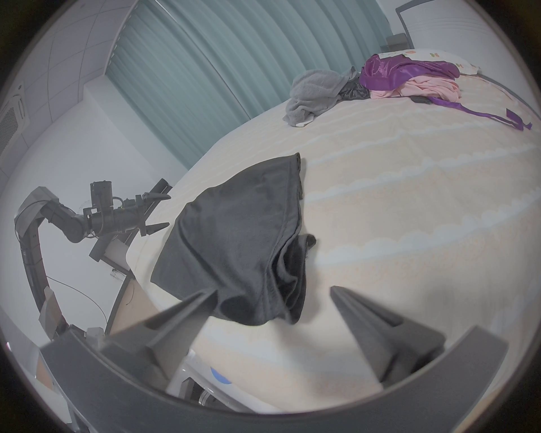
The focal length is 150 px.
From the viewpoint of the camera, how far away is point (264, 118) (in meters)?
0.786

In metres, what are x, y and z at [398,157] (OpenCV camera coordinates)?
(0.148, -0.068, 0.128)

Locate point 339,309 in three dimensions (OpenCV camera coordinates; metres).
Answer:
(0.045, 0.060, 0.080)

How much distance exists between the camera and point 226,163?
484 mm

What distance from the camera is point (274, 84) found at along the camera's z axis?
112.1 centimetres

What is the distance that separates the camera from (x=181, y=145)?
77.73 inches

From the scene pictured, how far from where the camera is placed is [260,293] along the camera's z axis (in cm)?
11.7

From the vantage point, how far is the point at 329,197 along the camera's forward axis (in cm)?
15.1

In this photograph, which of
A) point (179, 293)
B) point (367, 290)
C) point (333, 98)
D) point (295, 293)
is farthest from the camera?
point (333, 98)

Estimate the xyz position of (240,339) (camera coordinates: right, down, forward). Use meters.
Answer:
(-0.025, 0.102, 0.099)

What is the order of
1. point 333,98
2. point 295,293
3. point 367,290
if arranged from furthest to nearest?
point 333,98
point 295,293
point 367,290

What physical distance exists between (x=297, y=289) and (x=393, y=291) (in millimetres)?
66

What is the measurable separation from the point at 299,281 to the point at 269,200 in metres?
0.111

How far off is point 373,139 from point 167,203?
868mm

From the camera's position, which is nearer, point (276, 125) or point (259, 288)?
point (259, 288)

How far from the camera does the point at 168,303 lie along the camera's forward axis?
0.589 feet

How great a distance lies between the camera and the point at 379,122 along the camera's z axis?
0.186 metres

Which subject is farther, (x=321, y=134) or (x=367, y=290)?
(x=321, y=134)

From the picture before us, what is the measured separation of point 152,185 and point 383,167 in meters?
3.119

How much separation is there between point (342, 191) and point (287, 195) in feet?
0.208

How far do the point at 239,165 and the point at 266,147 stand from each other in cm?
8.6

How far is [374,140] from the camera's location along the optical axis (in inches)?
6.58

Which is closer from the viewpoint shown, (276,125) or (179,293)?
(179,293)
